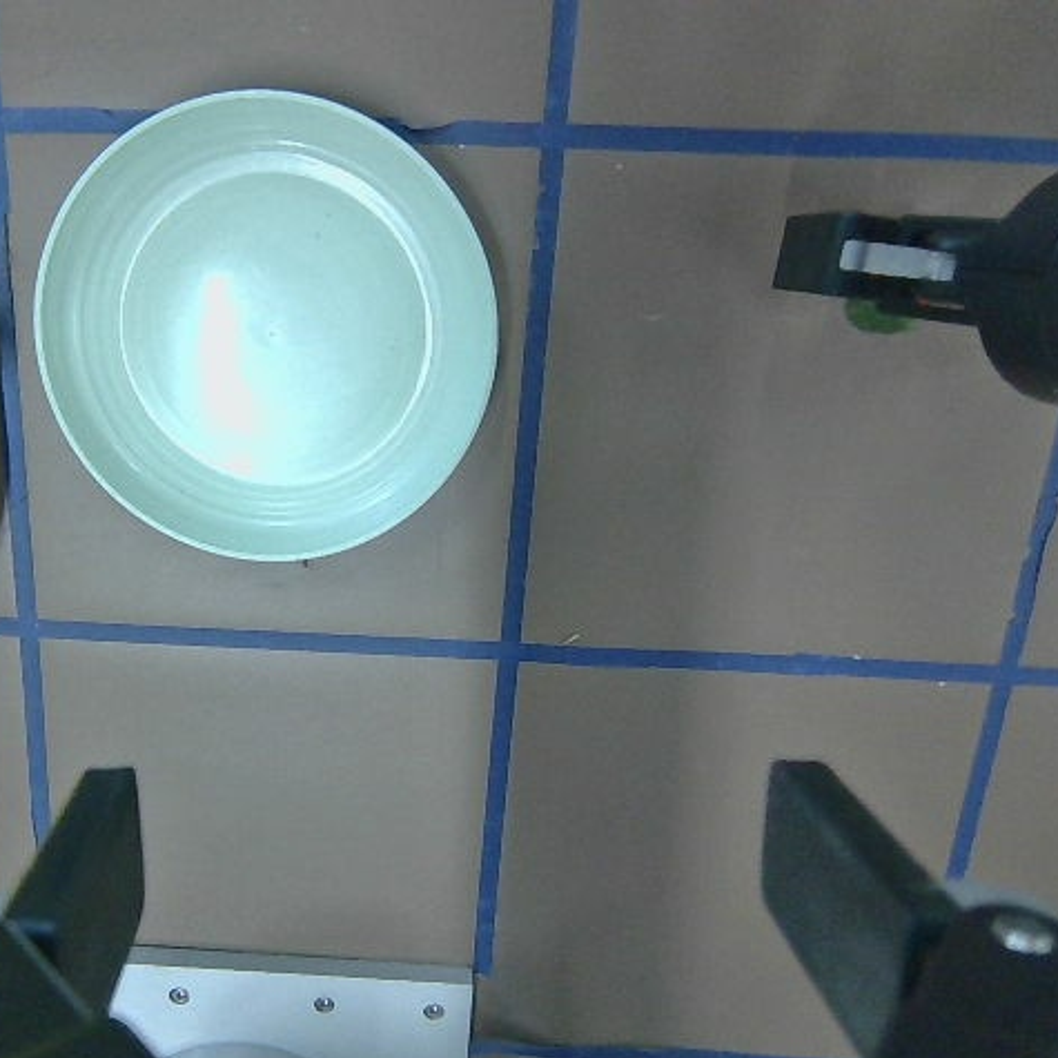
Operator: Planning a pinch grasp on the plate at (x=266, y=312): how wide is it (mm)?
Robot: Approx. 196 millimetres.
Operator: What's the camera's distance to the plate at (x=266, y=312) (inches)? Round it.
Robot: Approx. 18 inches.
